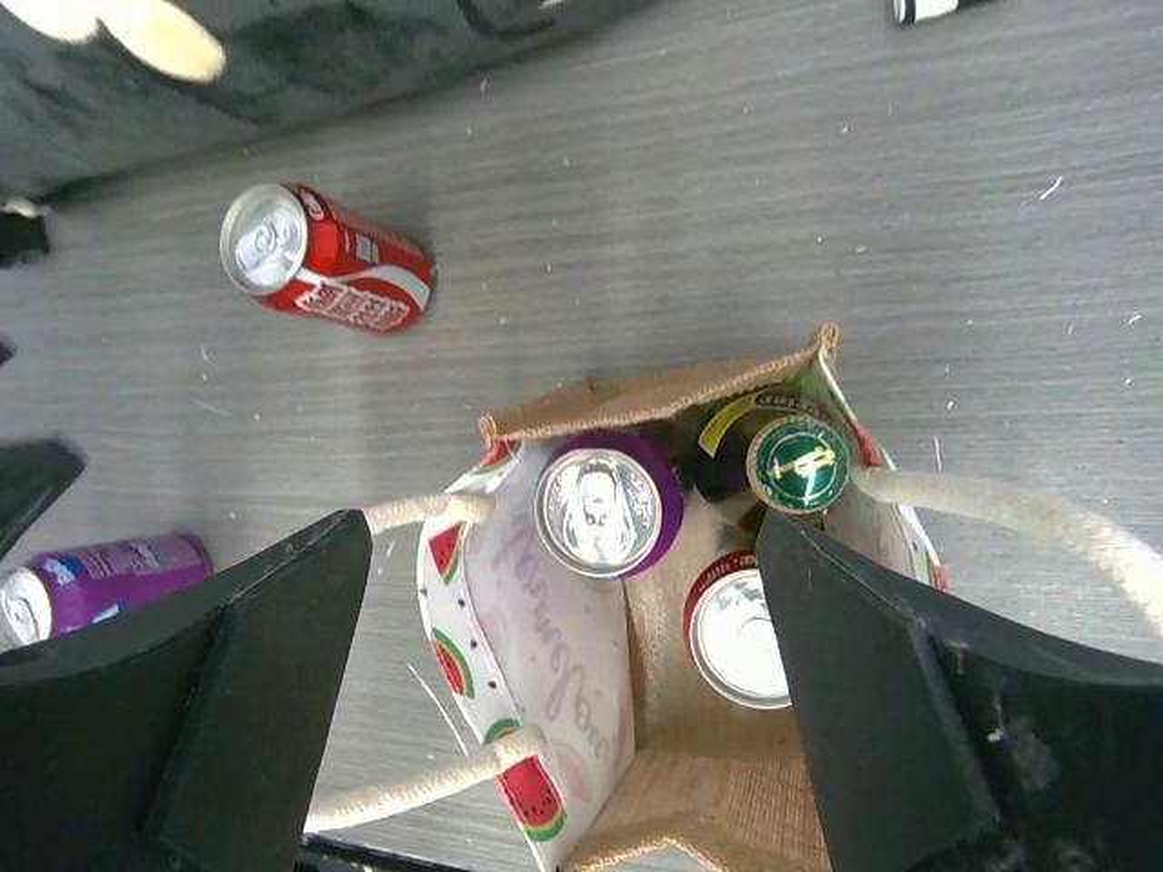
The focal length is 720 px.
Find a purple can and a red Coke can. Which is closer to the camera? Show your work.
Purple can: pixel (607, 489), depth ≈ 29.2 cm
Red Coke can: pixel (300, 253), depth ≈ 34.3 cm
Compare the depths: 29.2 < 34.3
Closer to the camera: purple can
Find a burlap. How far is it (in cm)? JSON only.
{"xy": [716, 785], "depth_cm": 29.8}
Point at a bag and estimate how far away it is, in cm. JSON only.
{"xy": [575, 682], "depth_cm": 34.3}
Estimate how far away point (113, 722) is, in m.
0.070
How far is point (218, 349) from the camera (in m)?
0.506
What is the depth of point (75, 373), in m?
0.554
